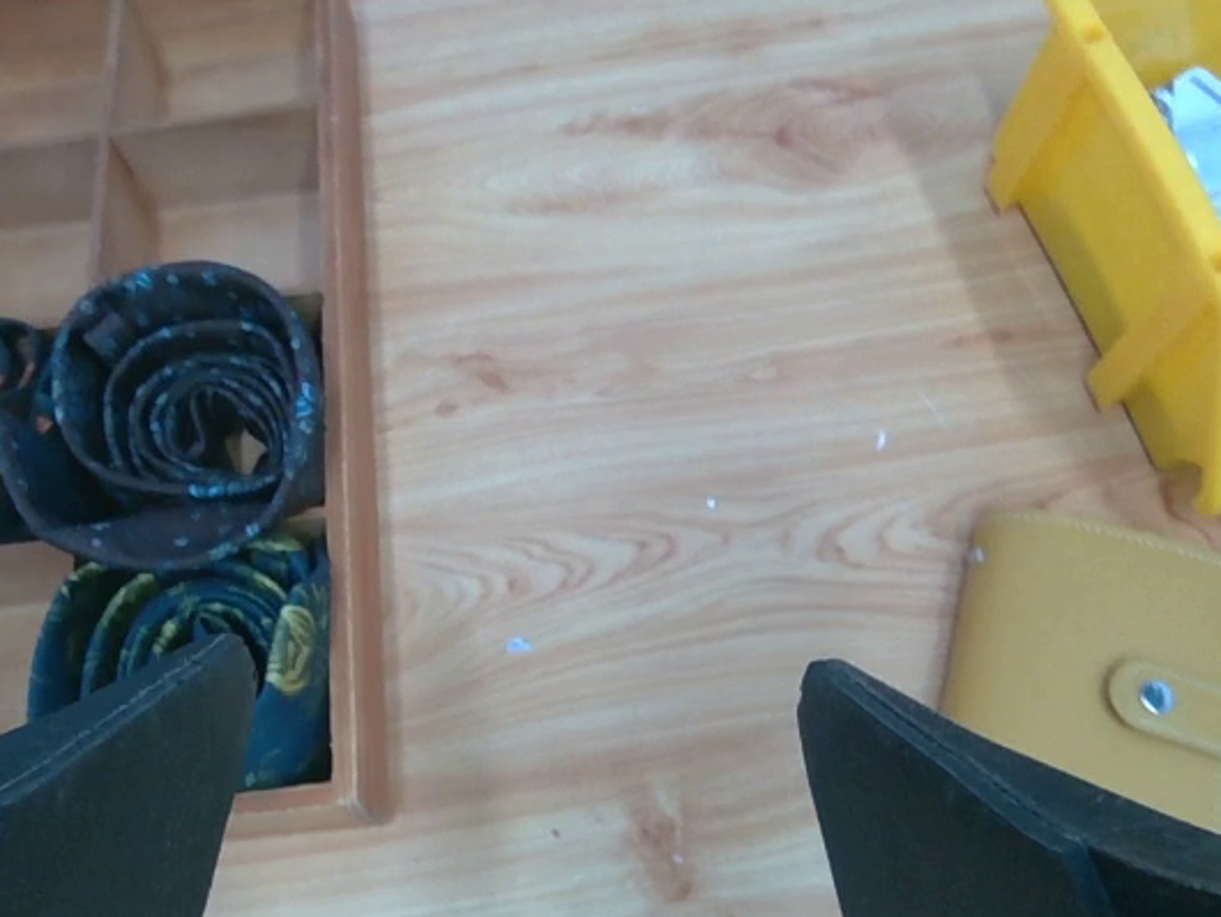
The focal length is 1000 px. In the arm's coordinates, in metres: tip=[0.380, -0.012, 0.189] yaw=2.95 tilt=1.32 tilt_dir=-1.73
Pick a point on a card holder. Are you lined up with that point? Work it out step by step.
Card holder: pixel (1095, 680)
Where the gripper would land if lowered straight down: (578, 847)
Offset right in the image ≈ 0.152 m
Offset up in the image ≈ 0.044 m
Image right, in the arm's axes = (cos(yaw), sin(yaw)) = (cos(2.95), sin(2.95)) = (-0.982, 0.190)
Image up, in the arm's axes = (-sin(yaw), cos(yaw)) = (-0.190, -0.982)
Move = offset right × image right + offset up × image up = 0.152 × (-0.982, 0.190) + 0.044 × (-0.190, -0.982) = (-0.158, -0.014) m
Target = tip + move = (0.380, -0.012) + (-0.158, -0.014) = (0.222, -0.026) m
Distance to move = √((-0.158)² + (-0.014)²) = 0.159 m
Lined up (within 0.02 m)? 0.159 ≥ 0.02, so no
